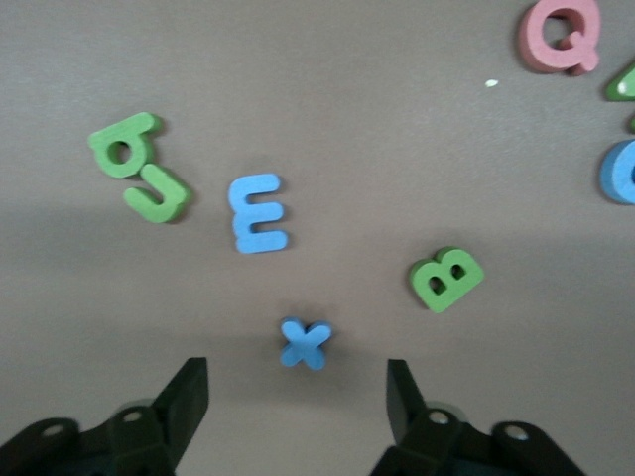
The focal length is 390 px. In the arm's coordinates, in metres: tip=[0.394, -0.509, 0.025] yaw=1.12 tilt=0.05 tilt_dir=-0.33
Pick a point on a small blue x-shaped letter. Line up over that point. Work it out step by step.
Small blue x-shaped letter: pixel (303, 347)
Where the gripper would land: (299, 358)
Error right in the image ≈ 0.001 m
Error up in the image ≈ 0.006 m
Image right, in the arm's axes = (cos(yaw), sin(yaw)) = (cos(1.12), sin(1.12)) = (0.436, 0.900)
Image up, in the arm's axes = (-sin(yaw), cos(yaw)) = (-0.900, 0.436)
Move = error right · image right + error up · image up = 0.001 · (0.436, 0.900) + 0.006 · (-0.900, 0.436) = (-0.005, 0.004) m
Goal = tip + move = (0.394, -0.509) + (-0.005, 0.004) = (0.389, -0.505) m
Distance to move = √((-0.005)² + 0.004²) = 0.006 m
Lined up before the move (within 0.02 m)? 0.006 < 0.02, so yes
